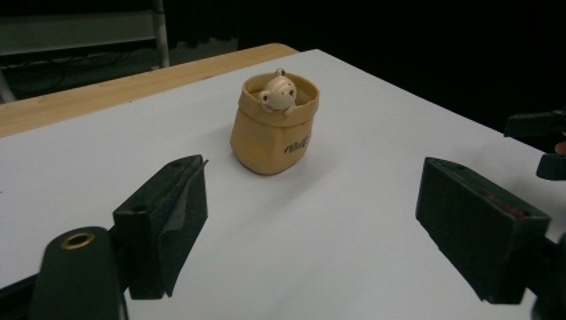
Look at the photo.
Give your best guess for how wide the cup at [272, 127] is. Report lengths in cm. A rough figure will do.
That'd be about 8 cm.

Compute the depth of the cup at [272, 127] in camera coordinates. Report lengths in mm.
259 mm from the camera.

